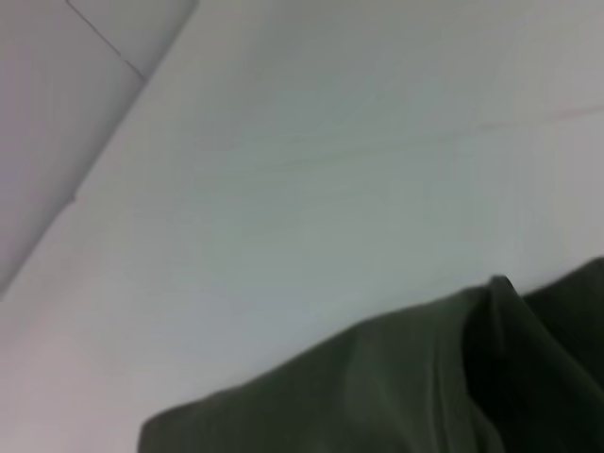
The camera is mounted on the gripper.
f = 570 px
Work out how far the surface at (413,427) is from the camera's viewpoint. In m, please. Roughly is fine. It's roughly 0.27 m from the lens.
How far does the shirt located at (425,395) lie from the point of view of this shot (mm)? 277 mm or so.
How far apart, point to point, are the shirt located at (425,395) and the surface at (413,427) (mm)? 16 mm or so.
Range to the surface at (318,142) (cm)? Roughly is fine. That's 48 cm.
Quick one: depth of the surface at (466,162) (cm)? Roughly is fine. I'd estimate 36 cm.
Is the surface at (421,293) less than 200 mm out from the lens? No
